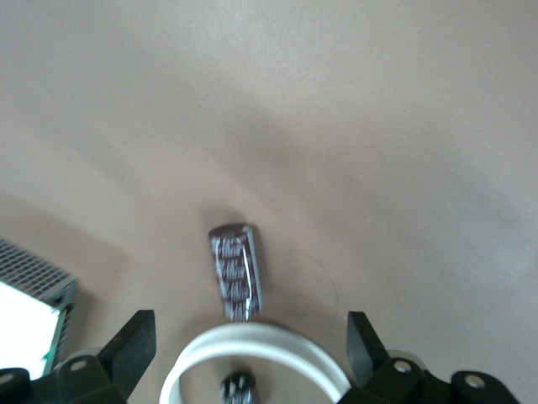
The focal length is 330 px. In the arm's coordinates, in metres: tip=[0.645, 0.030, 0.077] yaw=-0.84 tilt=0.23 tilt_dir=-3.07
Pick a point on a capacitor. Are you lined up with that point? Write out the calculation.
Capacitor: at (235, 269)
Spot straight below the gripper: (273, 260)
Error right in the picture ≈ -0.021 m
Error up in the picture ≈ 0.005 m, ignoring height (the point only appears below the landing spot because of the viewpoint)
Picture right, in the arm's axes = (cos(yaw), sin(yaw)) = (cos(-0.84), sin(-0.84)) = (0.667, -0.745)
Picture up, in the arm's axes = (-sin(yaw), cos(yaw)) = (0.745, 0.667)
Move = error right × picture right + error up × picture up = -0.021 × (0.667, -0.745) + 0.005 × (0.745, 0.667) = (-0.010, 0.019) m
New position = tip + move = (0.645, 0.030) + (-0.010, 0.019) = (0.635, 0.049) m
Distance to move = √((-0.010)² + 0.019²) = 0.021 m
Lined up (within 0.02 m)? 0.021 ≥ 0.02, so no
